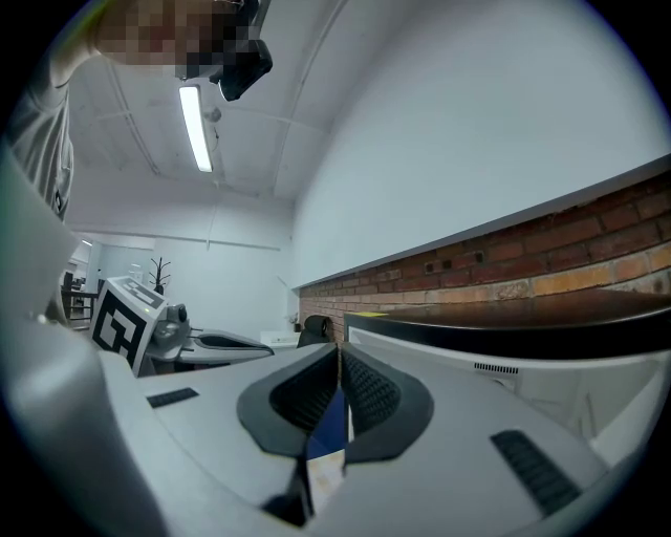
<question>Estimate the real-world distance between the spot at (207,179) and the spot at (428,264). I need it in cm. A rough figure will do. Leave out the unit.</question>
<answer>358</answer>
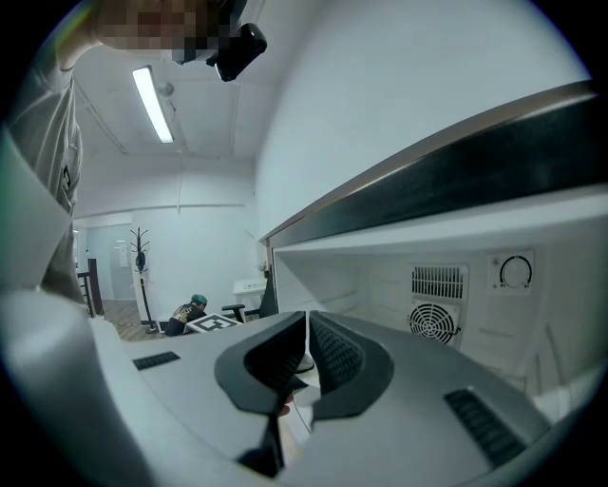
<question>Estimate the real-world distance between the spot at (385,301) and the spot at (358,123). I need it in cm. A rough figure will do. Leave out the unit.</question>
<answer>54</answer>
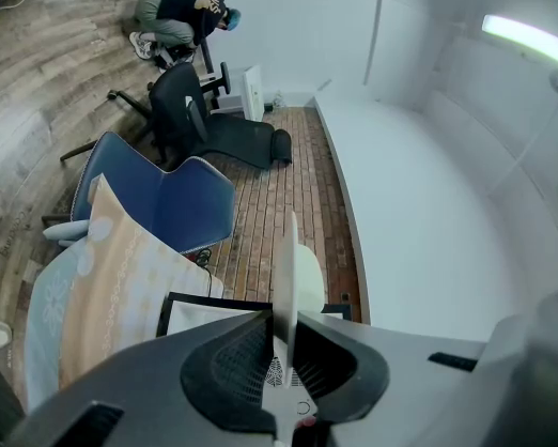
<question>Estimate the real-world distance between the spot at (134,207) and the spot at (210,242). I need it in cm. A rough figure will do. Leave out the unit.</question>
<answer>40</answer>
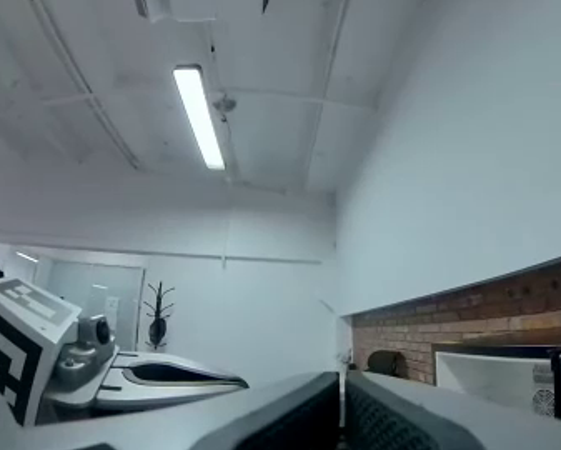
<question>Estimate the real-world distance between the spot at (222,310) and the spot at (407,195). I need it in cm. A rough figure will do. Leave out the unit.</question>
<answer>249</answer>
